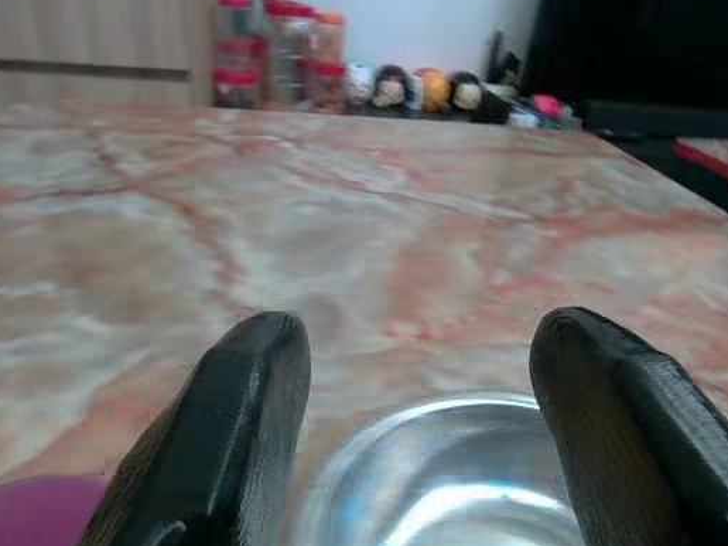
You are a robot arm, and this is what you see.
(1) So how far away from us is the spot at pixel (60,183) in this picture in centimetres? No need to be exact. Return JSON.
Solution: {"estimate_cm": 56}
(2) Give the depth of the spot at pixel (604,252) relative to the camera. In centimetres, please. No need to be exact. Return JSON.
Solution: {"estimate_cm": 52}
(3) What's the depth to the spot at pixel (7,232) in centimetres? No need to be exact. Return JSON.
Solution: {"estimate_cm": 47}
